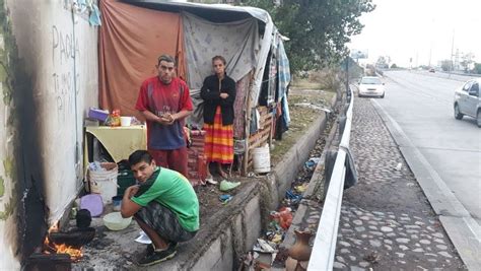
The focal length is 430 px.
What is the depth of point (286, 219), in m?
6.031
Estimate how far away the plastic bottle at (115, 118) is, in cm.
576.6
